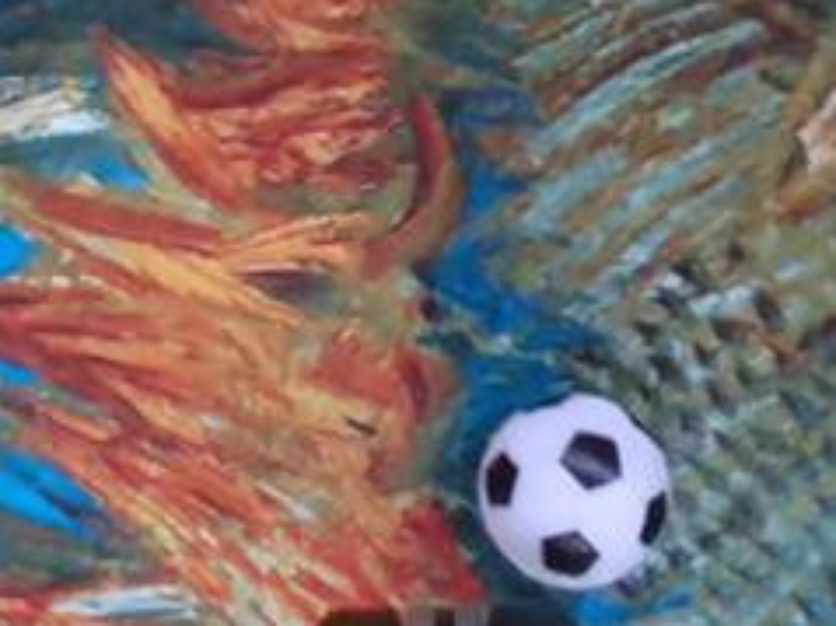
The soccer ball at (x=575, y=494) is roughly 3.4 cm across.
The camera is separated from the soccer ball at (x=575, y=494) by 27.6 cm.
